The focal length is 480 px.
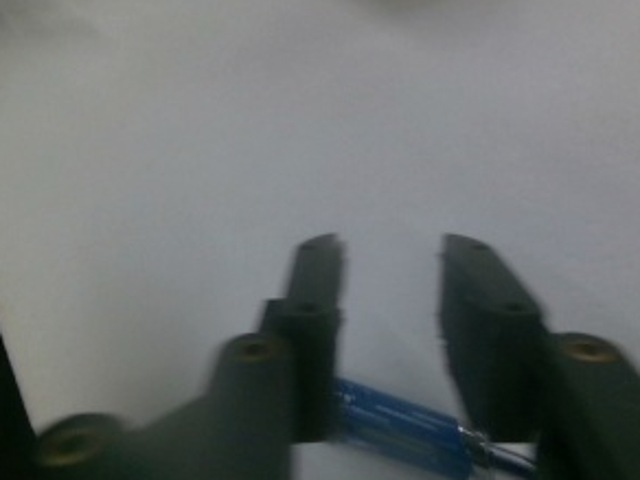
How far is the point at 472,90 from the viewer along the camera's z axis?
192 millimetres

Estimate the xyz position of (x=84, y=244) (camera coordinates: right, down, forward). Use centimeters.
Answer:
(-9.2, 0.2, 19.3)

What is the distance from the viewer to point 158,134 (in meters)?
0.216

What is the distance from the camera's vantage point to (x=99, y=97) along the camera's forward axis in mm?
237

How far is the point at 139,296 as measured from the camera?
0.577 feet

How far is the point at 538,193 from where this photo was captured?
0.162m

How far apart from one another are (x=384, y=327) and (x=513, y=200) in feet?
0.211

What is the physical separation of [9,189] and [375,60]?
0.172m

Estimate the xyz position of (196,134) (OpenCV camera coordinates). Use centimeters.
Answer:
(-5.4, -4.6, 21.1)

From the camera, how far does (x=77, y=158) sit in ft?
0.716

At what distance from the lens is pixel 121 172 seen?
0.685 feet

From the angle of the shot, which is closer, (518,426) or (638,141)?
(518,426)

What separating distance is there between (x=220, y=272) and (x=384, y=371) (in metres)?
0.069

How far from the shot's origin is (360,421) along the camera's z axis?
0.131 metres

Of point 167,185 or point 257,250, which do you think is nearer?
point 257,250

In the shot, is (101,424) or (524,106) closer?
(101,424)

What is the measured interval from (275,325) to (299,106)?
0.148 meters
